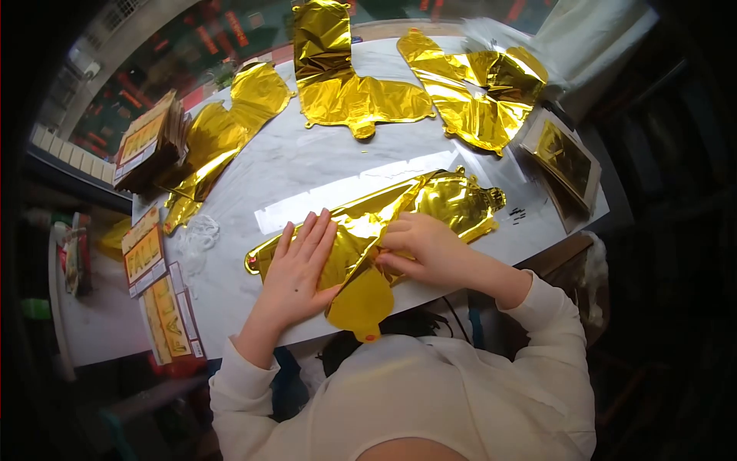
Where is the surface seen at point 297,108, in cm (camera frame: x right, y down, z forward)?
(-15.6, -26.9, 39.2)

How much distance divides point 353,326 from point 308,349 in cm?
24.6

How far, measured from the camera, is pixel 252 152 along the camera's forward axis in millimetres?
381

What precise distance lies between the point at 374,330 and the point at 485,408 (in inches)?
8.22

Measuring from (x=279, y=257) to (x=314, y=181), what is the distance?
0.139 m

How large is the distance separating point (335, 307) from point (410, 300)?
4.45 inches

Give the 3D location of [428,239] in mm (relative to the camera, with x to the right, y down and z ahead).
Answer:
(61, -7, 272)

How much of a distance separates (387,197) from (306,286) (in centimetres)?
18.4

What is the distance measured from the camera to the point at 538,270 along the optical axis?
2.225 ft

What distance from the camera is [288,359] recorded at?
739 mm

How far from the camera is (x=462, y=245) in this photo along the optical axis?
28.4 centimetres

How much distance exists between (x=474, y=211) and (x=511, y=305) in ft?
0.554

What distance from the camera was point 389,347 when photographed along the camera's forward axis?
41.6 cm

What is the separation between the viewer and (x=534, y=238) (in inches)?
14.61

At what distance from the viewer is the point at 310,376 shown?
49.6 cm

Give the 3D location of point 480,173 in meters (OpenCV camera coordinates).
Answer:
(0.186, -0.127, 0.381)

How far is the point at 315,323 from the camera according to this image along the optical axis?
33.6 cm

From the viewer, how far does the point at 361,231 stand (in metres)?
0.360
